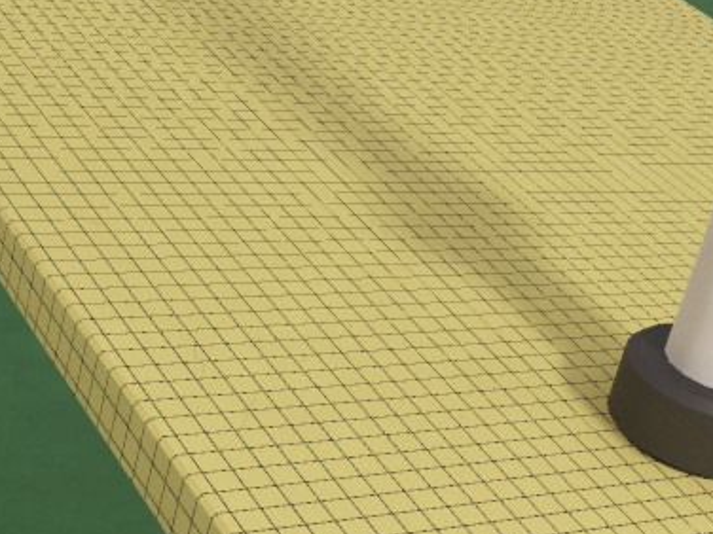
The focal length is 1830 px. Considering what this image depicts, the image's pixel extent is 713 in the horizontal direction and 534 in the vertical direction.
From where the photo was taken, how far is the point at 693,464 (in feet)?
2.423

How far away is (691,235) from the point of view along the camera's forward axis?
0.976 meters

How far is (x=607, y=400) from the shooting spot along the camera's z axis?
0.775m

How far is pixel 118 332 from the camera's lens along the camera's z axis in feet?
2.429

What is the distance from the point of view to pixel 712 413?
28.68 inches

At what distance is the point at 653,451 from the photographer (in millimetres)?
744

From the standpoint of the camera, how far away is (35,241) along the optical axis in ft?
2.601

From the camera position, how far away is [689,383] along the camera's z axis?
740 millimetres
